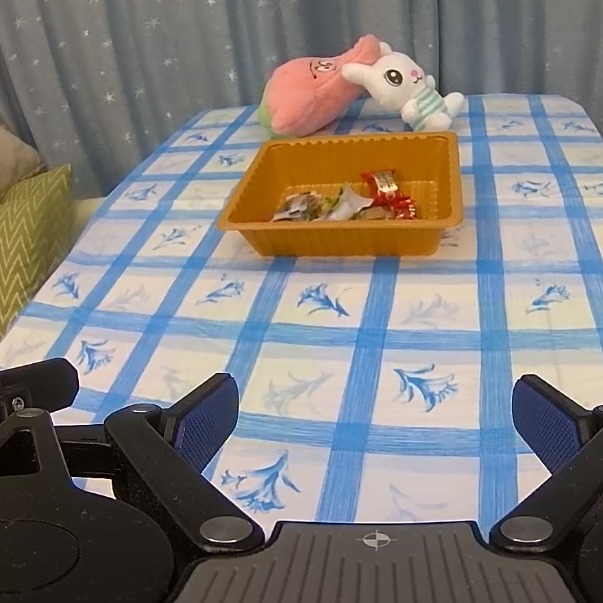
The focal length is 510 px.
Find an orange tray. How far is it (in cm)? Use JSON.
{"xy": [424, 160], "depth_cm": 67.8}
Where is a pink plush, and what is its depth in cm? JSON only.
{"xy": [306, 95], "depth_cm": 78.9}
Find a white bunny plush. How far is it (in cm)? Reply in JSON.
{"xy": [397, 83], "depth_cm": 75.3}
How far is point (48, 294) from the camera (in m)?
0.572
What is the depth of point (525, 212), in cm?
62.2
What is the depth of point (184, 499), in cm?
6.2
